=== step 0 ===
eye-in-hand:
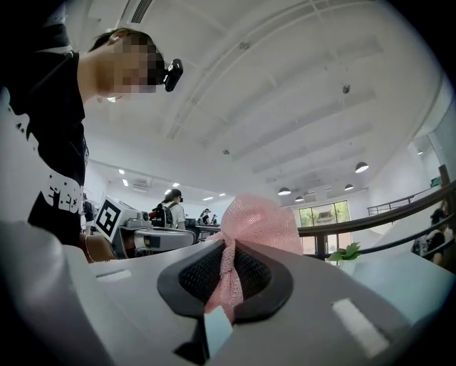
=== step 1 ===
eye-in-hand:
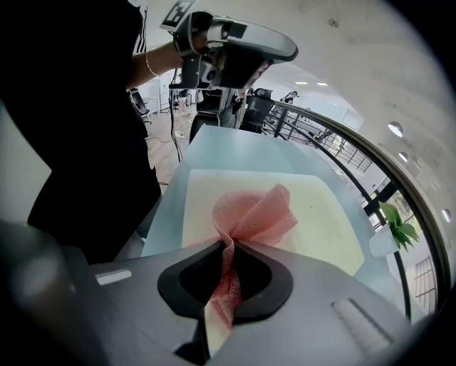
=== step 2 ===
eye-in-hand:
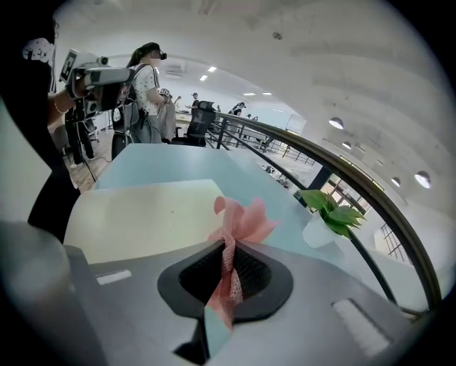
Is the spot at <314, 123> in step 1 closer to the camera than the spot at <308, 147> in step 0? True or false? true
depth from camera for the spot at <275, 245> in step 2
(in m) approximately 0.25 meters
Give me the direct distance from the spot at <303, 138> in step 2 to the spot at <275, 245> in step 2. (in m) approximately 0.60 meters
